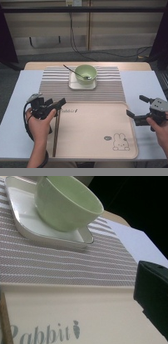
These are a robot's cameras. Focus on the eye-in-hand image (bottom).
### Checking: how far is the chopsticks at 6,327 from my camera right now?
0.141m

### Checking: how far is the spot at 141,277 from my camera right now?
0.099m

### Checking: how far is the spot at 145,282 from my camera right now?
0.097m

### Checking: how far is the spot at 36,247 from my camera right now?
0.247m

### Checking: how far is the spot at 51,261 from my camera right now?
0.248m

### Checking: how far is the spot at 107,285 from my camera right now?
0.297m

